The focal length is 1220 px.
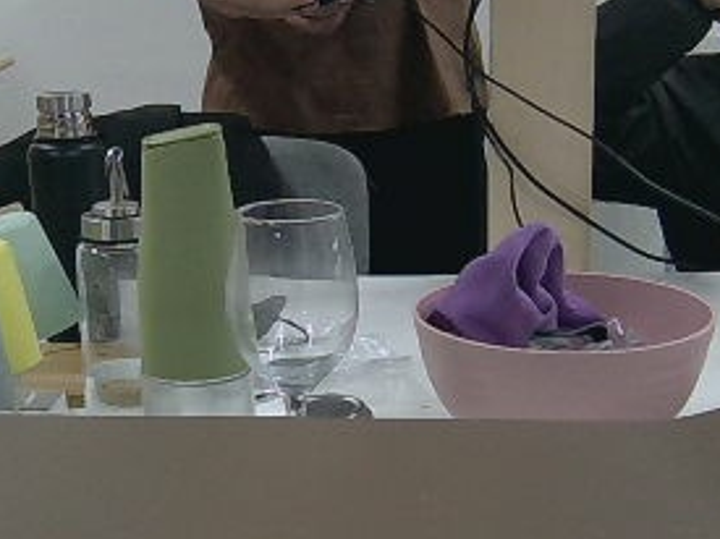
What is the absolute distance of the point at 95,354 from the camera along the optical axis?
2.793ft

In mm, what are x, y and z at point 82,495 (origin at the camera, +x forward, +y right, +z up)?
(531, -123, -101)

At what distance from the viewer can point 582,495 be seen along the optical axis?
52.7 cm

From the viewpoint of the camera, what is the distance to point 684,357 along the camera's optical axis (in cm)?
76.2

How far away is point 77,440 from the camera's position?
59.5cm

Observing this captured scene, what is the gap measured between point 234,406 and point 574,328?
255mm

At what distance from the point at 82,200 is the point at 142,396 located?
13.51 inches

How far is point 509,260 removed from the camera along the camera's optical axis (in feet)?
2.59

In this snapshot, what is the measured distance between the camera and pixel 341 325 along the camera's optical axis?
2.234 feet

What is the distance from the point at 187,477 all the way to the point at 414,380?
418 mm

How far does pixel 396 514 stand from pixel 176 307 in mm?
255

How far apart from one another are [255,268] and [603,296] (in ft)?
1.12

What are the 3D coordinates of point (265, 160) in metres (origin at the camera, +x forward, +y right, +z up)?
(1.415, -0.110, 0.126)

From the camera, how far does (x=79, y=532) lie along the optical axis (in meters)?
0.50

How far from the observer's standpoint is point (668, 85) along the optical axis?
1.51 metres

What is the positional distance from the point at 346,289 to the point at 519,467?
0.17m

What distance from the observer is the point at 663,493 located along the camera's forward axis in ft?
1.74

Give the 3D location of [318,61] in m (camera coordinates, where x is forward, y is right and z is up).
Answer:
(1.550, -0.054, 0.262)
